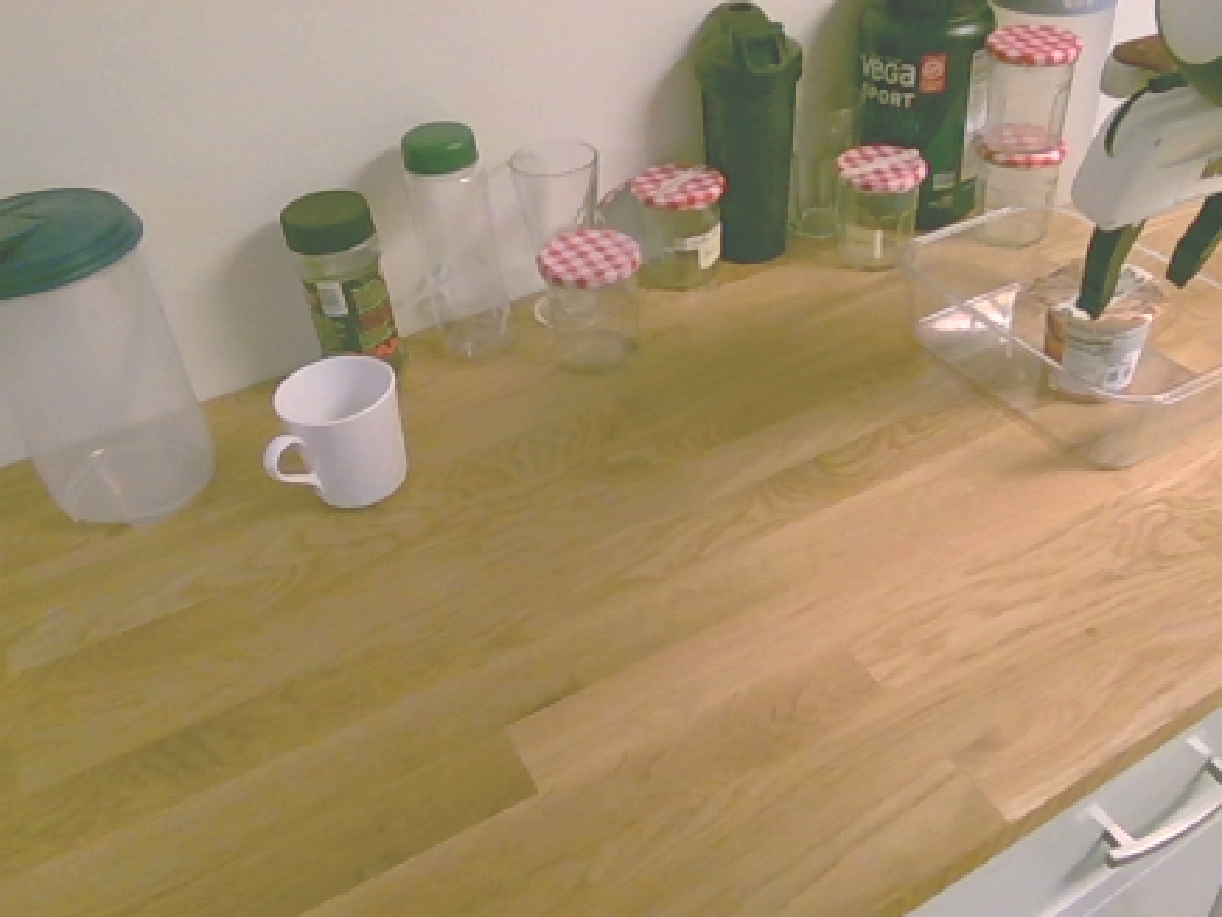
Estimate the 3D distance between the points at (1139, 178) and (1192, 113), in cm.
4.5
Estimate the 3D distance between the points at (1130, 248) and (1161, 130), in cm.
10.6
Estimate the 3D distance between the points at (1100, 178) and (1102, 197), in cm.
1.2
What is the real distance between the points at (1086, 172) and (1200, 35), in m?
0.161
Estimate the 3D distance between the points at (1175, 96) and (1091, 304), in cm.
16.8
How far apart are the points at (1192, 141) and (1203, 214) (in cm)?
12.5
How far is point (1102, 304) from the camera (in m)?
0.760
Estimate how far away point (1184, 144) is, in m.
0.661
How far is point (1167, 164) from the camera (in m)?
0.663
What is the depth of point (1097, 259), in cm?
74.5
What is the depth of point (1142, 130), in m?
0.635
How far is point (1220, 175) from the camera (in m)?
0.702
